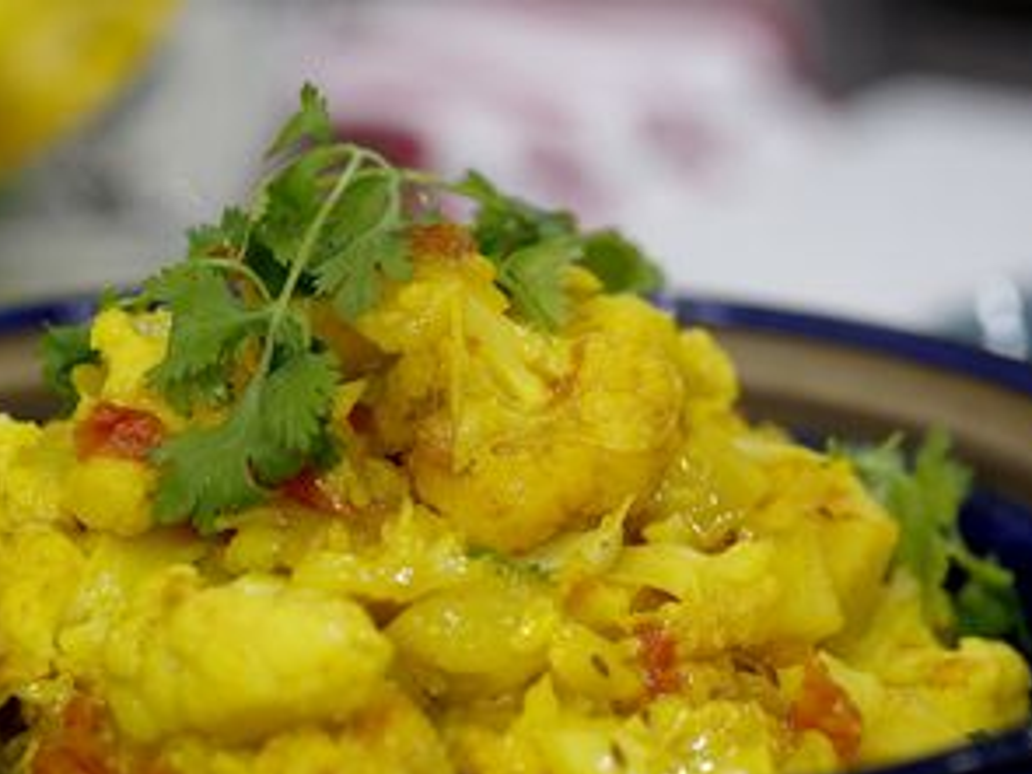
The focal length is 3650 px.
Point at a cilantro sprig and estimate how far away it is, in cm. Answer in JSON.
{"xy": [295, 274], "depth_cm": 52.6}
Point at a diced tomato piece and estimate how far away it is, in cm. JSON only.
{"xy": [827, 712], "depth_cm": 51.9}
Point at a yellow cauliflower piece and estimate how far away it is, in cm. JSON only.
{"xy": [239, 660], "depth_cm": 48.5}
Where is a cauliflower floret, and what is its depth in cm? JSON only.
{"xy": [526, 404], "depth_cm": 53.2}
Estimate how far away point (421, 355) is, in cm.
53.3
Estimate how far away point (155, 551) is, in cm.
52.9
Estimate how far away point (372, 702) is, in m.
0.49
